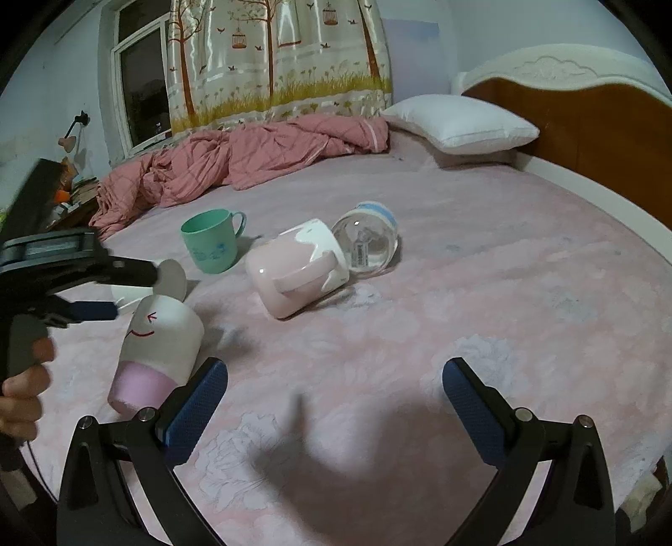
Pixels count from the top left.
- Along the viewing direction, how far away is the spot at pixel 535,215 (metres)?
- Roughly 0.398 metres.
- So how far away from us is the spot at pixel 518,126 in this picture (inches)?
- Roughly 22.7 inches.
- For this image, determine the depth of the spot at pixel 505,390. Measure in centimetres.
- Roughly 14.9 centimetres.
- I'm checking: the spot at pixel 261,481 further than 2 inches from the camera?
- Yes.
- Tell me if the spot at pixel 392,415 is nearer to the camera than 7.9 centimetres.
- No.
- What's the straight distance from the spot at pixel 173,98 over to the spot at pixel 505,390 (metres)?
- Roughly 1.673 metres.
